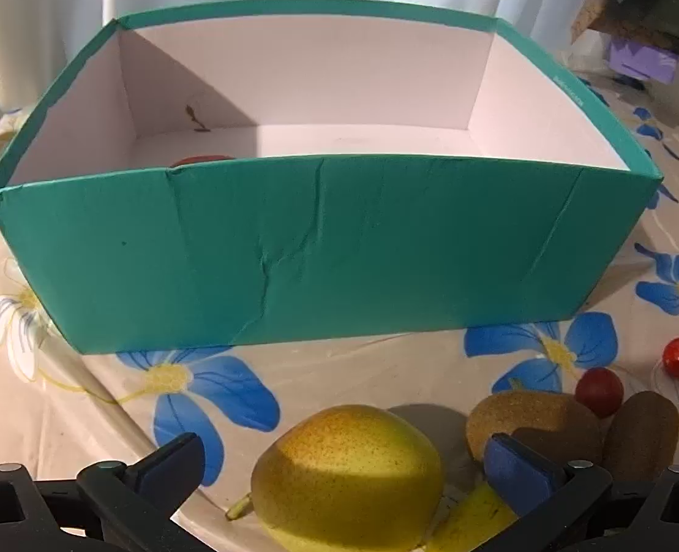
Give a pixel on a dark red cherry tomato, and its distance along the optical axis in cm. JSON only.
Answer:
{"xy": [600, 391], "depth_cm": 19.9}

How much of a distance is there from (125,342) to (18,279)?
10.2cm

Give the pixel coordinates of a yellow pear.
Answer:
(348, 499)

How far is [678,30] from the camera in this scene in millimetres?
331

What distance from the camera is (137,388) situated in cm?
20.1

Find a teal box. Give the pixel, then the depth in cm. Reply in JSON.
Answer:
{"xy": [317, 253], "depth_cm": 18.2}

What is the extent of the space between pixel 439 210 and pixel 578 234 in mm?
76

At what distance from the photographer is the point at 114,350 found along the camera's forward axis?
0.210 metres

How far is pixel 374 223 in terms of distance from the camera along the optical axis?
0.569 ft

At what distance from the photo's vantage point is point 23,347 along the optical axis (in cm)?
20.3

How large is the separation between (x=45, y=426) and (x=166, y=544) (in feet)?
0.546

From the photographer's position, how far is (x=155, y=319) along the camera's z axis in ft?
0.654

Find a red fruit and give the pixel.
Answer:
[201, 158]

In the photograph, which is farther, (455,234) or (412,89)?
(412,89)

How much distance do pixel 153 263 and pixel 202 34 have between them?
20.5 cm

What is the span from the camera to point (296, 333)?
22.1 cm

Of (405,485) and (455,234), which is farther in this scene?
(455,234)

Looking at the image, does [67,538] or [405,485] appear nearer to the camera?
[67,538]

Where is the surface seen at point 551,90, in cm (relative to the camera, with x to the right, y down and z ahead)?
(13.4, -12.2, 25.5)

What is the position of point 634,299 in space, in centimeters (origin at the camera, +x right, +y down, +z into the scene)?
(20.2, 1.1, 26.7)

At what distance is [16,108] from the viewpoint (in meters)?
0.373
